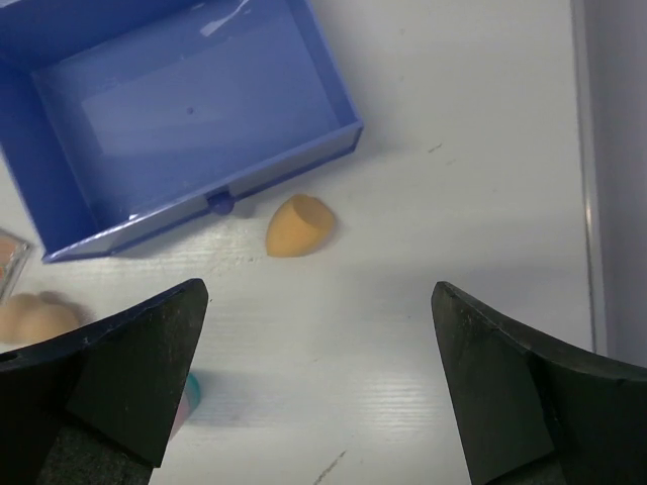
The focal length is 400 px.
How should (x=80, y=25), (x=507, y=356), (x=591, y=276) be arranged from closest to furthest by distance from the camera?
(x=507, y=356)
(x=80, y=25)
(x=591, y=276)

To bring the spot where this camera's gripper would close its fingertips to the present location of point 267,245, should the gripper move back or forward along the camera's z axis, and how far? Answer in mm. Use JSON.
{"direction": "forward", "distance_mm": 157}

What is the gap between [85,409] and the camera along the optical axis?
0.079 meters

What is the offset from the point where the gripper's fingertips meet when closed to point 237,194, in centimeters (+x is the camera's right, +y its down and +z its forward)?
(-6.7, -5.4, 15.5)

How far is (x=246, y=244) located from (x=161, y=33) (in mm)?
187

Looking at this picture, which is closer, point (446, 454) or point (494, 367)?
point (494, 367)

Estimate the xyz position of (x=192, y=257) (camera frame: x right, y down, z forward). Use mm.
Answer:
(-115, 14, 326)

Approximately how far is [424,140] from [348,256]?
114 mm

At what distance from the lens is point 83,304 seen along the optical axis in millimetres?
324

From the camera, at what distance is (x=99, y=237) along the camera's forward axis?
0.819 ft

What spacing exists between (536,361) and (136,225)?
25.6 centimetres

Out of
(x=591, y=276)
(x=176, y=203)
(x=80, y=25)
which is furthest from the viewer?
(x=591, y=276)

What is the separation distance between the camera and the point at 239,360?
32.5 cm

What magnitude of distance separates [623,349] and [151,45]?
466 millimetres

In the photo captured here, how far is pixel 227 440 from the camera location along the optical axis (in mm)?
325

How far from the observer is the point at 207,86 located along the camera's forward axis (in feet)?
1.062

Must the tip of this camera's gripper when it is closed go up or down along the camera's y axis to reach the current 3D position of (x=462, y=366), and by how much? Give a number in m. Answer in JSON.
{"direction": "down", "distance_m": 0.018}

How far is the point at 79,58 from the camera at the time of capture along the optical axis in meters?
0.321

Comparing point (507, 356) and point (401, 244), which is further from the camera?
point (401, 244)

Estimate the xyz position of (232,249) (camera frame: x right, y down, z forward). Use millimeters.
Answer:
(-82, 8, 326)

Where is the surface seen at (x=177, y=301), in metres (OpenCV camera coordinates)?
(-0.049, 0.020, 0.125)

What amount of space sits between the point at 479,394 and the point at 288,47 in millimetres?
306

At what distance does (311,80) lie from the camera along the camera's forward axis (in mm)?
324

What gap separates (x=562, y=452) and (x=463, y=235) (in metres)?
0.274

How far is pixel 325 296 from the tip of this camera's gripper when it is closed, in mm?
180

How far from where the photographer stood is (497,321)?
102 mm
